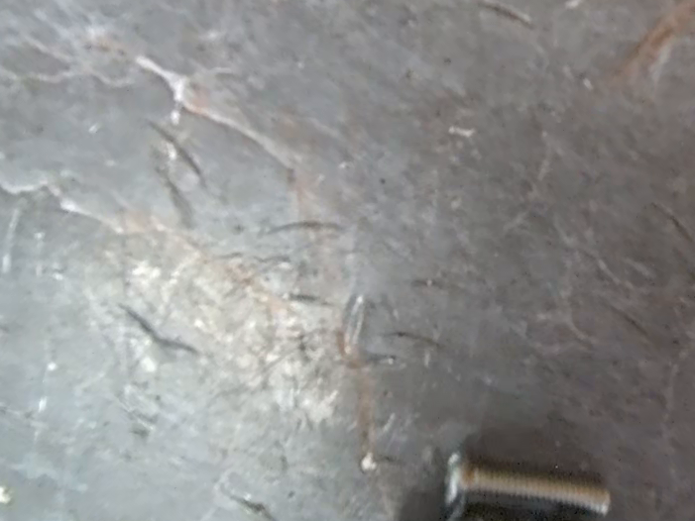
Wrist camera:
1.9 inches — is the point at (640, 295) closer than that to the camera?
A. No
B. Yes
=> A
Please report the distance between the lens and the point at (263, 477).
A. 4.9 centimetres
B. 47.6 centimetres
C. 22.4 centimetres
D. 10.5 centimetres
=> D
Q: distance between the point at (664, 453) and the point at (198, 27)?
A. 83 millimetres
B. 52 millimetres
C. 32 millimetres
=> A
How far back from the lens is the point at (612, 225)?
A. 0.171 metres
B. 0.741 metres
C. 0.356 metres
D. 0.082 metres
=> D
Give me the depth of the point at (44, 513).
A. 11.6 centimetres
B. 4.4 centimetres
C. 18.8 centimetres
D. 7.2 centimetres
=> A
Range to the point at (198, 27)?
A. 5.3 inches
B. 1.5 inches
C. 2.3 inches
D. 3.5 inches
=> D
